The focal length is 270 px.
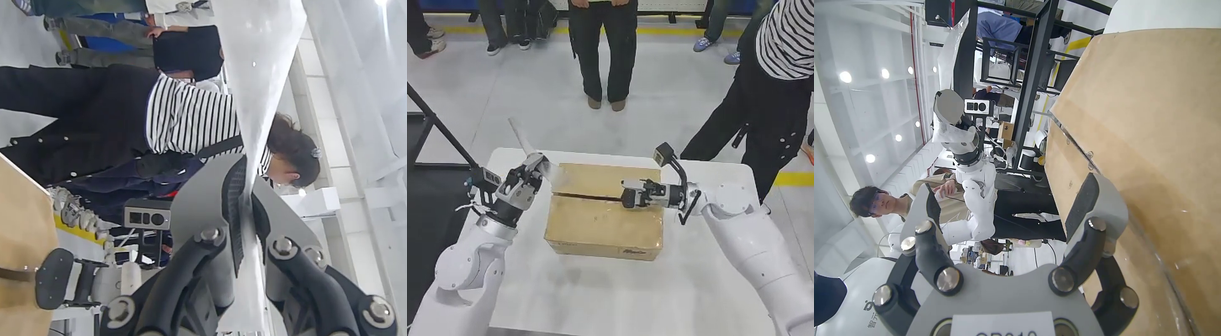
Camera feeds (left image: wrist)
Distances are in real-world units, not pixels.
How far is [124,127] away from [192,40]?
3.974ft

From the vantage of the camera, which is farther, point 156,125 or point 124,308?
point 156,125

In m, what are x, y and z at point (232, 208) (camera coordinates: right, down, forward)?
(0.012, 0.017, 0.107)

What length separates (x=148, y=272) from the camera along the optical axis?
0.317m

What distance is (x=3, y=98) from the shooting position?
923 mm

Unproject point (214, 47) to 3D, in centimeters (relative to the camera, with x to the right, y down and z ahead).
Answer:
(7.6, -82.6, 183.5)

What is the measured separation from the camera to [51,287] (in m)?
0.278

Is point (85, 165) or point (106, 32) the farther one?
point (106, 32)

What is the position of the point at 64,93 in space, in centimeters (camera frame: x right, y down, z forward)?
(-44.4, -23.8, 92.1)

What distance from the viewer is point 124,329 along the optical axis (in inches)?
2.70

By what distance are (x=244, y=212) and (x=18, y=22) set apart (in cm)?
219.8

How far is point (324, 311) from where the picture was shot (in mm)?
62

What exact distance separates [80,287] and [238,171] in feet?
0.891

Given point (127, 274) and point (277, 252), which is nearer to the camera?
point (277, 252)

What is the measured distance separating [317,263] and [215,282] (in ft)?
0.112

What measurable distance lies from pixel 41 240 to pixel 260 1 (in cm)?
35.4

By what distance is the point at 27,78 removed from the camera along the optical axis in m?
0.923

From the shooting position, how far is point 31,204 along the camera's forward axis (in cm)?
34.3

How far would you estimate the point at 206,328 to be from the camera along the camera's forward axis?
0.267ft

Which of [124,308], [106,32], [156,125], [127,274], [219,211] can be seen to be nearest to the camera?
[124,308]

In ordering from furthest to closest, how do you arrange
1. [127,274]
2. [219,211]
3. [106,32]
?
1. [106,32]
2. [127,274]
3. [219,211]

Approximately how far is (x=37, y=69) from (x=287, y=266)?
1107 millimetres

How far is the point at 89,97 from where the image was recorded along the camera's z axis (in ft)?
3.023
